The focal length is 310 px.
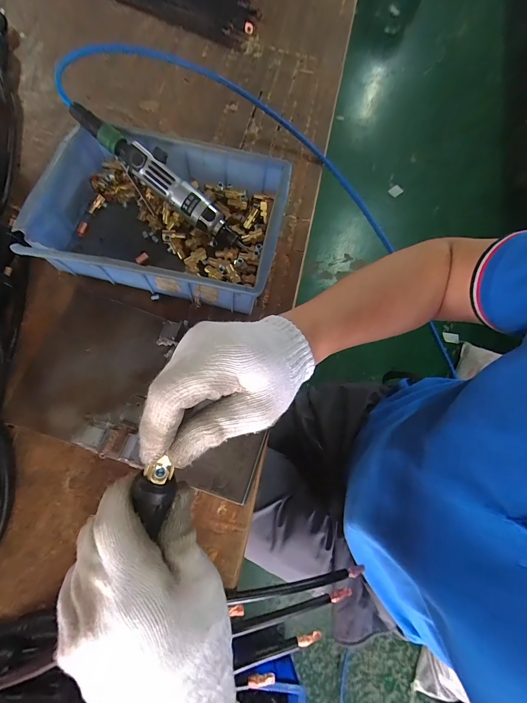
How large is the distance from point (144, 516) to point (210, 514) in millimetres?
174

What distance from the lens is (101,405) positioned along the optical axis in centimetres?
36.0

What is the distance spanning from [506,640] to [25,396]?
47.0 centimetres

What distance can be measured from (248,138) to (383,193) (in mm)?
1174

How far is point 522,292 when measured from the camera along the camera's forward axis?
26.7 cm

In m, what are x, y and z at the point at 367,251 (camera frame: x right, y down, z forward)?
(0.456, -0.443, 1.376)

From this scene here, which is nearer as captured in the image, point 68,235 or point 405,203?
point 68,235

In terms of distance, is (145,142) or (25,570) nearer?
(25,570)

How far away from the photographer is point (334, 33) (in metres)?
0.721

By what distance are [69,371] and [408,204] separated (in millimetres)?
1648

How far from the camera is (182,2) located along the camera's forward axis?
1.924ft

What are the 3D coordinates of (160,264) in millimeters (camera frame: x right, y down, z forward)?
(-146, -122, 430)

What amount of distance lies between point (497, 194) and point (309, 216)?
5.073 ft

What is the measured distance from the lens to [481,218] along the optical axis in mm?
1541

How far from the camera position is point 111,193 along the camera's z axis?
44.4cm

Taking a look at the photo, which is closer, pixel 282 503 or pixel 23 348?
pixel 23 348

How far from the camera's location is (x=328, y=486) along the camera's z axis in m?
0.476

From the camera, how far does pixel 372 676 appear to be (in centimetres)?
95.4

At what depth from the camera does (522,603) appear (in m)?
0.200

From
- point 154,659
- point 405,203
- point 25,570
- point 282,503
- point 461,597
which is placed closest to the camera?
point 154,659

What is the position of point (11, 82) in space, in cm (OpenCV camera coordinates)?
(-43.9, -46.8, 51.4)

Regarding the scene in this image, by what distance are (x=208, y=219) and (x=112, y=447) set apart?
305mm

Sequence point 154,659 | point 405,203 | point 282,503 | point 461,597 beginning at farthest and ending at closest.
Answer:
point 405,203
point 282,503
point 461,597
point 154,659
